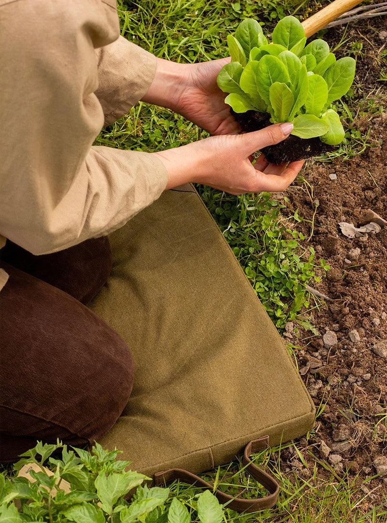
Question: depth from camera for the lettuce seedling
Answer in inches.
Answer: 37.2 in.

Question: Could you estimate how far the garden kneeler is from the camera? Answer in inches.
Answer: 39.9 in.

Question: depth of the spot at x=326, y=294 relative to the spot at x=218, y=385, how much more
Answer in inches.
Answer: 5.9 in.

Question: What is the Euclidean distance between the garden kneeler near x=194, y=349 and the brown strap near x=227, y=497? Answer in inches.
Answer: 7.6 in.

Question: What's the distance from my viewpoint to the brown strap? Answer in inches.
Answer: 37.4 in.

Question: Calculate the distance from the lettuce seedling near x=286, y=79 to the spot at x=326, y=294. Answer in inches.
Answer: 13.8 in.

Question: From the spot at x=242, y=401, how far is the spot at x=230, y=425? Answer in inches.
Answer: 1.4 in.

